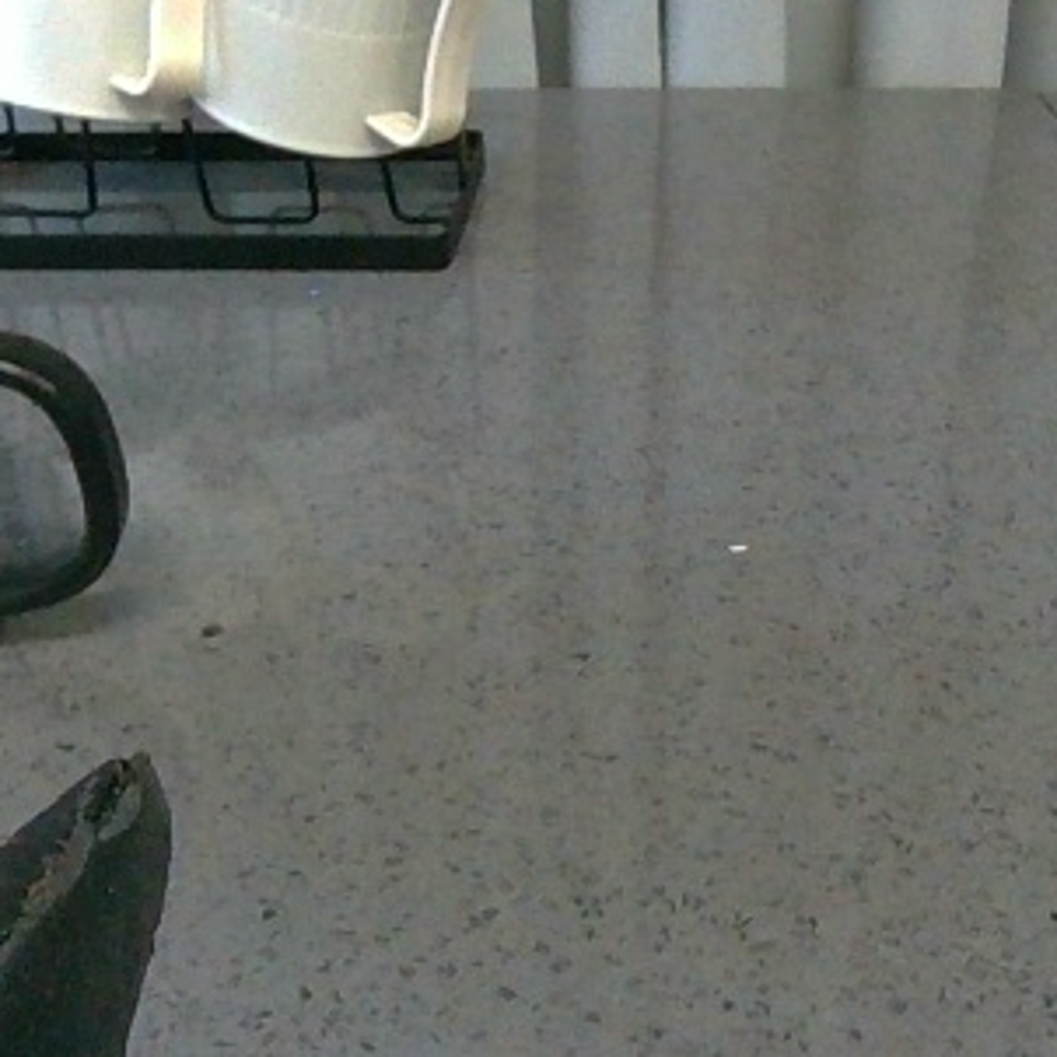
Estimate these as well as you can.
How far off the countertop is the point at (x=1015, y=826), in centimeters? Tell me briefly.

It's 0 centimeters up.

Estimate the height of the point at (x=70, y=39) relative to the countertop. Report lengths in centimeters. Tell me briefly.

It's 9 centimeters up.

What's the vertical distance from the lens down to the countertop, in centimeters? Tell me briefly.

It's 19 centimeters up.

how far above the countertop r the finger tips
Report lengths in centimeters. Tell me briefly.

The tips are 12 centimeters up.

